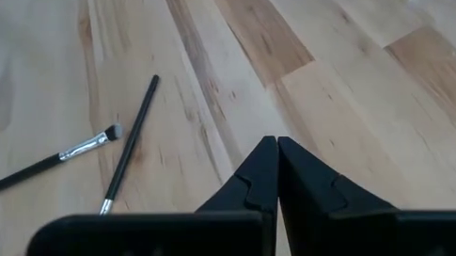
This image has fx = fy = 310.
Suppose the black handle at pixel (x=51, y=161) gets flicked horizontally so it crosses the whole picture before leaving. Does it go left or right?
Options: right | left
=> right
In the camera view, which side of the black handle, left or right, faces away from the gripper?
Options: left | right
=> left
